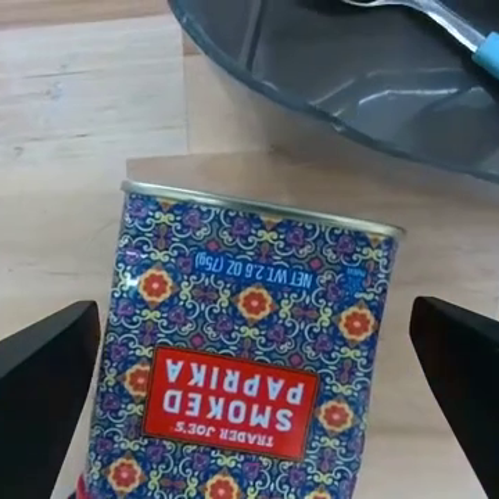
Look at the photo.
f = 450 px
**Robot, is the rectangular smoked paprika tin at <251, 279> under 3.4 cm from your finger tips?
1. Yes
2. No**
1

